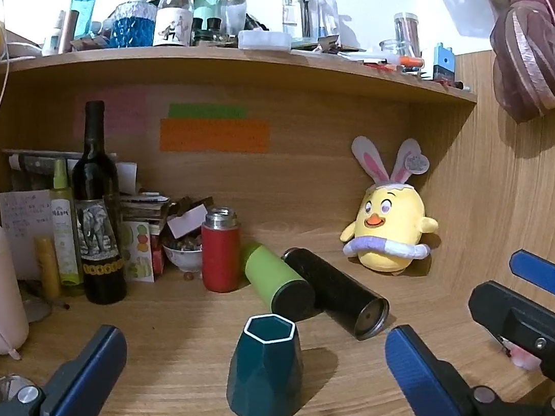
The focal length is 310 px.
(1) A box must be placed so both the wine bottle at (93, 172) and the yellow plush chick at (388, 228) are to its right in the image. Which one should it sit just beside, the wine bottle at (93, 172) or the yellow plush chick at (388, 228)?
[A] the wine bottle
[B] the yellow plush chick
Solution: A
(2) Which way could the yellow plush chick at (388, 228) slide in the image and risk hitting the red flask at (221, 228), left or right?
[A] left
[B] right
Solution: A
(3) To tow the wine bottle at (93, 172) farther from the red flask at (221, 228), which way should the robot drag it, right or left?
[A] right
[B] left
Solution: B
